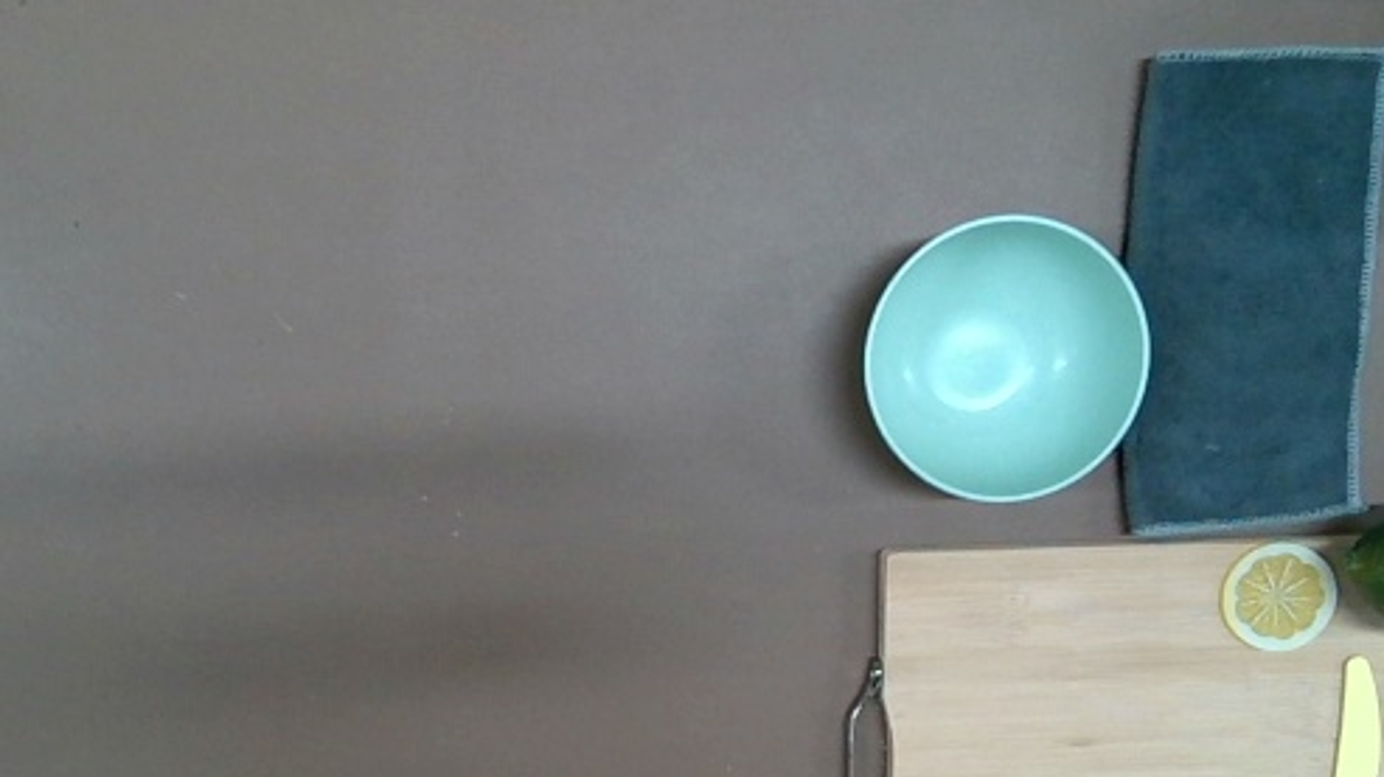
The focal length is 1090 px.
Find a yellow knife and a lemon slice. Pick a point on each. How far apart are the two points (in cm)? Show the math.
Yellow knife: pixel (1362, 733), depth ~ 57.4 cm
Lemon slice: pixel (1281, 593), depth ~ 56.1 cm
Gap in the image plane ~ 9.2 cm
Depth gap = 57.4 - 56.1 = 1.3 cm
Straight-line distance = sqrt(gap in the image plane**2 + depth gap**2) = sqrt(9.2**2 + 1.3**2) = 9.3 cm
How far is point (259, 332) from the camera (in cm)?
56.1
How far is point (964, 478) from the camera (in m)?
0.531
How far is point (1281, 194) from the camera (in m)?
0.536
